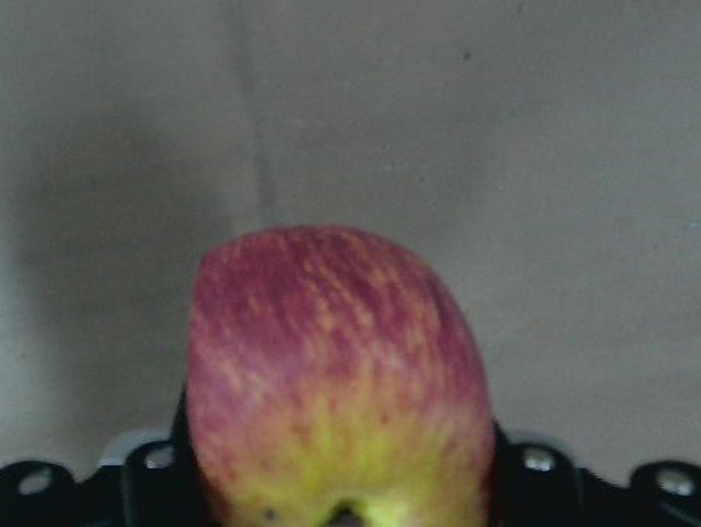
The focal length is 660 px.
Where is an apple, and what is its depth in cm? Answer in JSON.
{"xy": [339, 408], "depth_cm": 10.5}
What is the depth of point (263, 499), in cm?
10.5
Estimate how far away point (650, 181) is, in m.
0.190
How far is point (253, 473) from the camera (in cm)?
10.5
